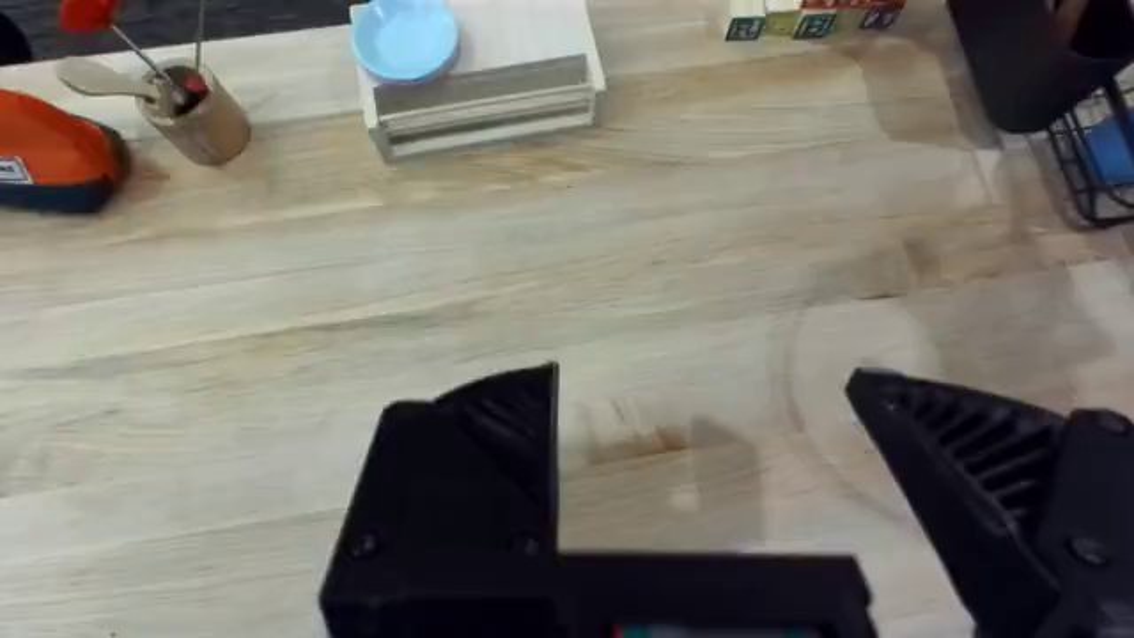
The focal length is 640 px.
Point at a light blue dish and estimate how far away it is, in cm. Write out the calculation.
Position in the image: (403, 32)
Opposite edges: (351, 41), (458, 41)
Apparent size = 458 - 351 = 107 px
Real size ≈ 8.0 cm
Depth = focal length × real size / apparent size = 640 × 8.0 / 107 = 47.9 cm
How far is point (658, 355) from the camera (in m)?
0.493
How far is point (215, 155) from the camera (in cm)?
51.9
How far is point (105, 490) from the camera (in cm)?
46.1
